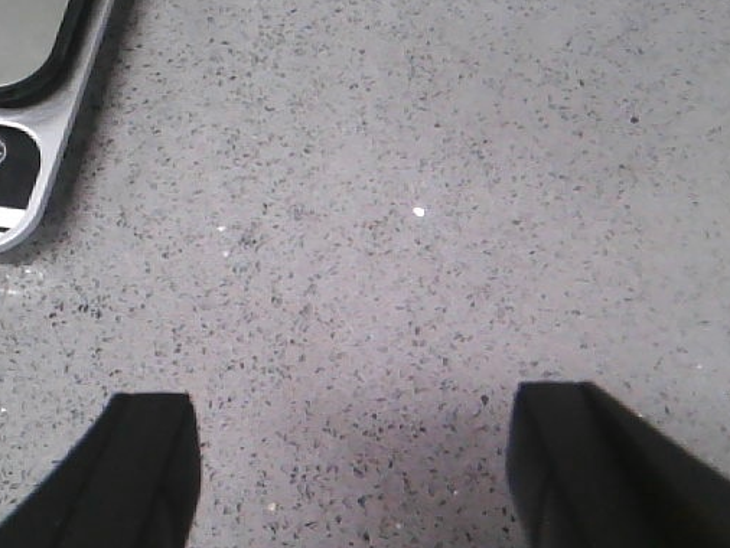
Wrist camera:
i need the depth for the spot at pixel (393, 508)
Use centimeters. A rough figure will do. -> The depth is 24 cm.
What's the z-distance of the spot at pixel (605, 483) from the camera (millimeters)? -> Depth: 90 mm.
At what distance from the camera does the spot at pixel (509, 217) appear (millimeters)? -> I'd estimate 283 mm.
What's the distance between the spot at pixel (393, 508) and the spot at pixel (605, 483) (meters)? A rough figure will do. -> Roughly 0.16 m in a straight line.
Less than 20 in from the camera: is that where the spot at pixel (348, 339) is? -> Yes.
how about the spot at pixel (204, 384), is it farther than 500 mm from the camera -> No.
